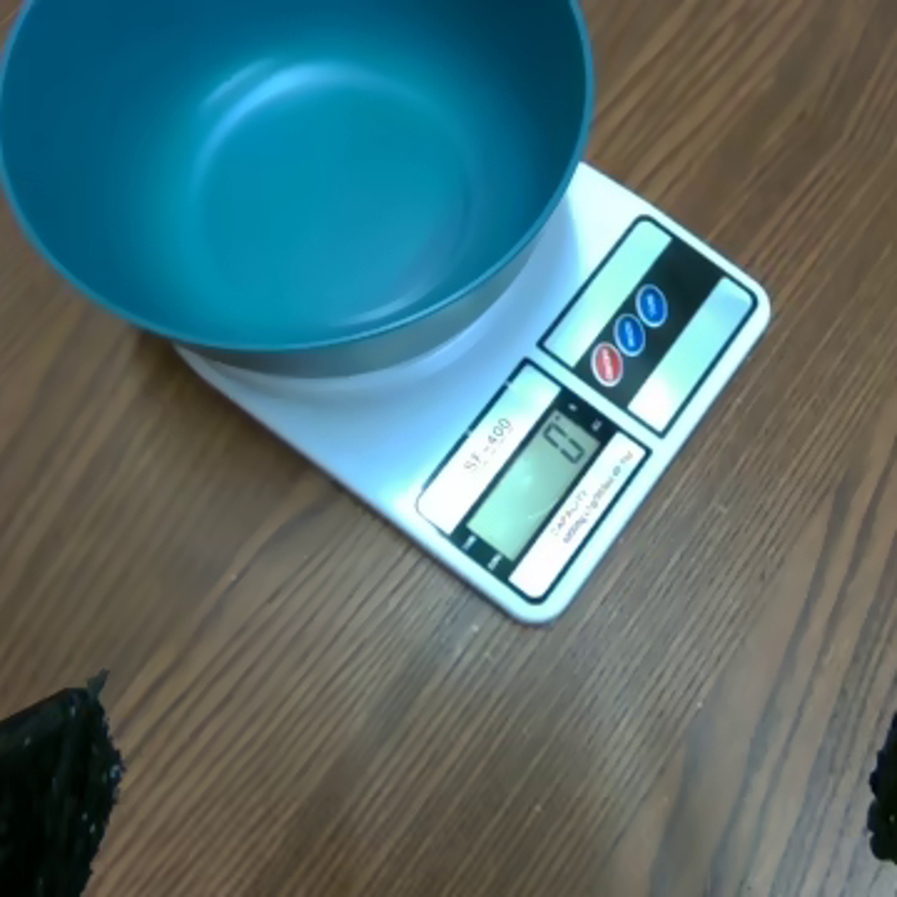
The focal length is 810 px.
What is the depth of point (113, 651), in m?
0.28
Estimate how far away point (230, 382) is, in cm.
28.5
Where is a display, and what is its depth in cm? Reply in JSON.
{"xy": [561, 449], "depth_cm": 28.2}
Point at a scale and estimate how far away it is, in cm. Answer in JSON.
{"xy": [504, 439], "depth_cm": 28.1}
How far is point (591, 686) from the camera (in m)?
0.28
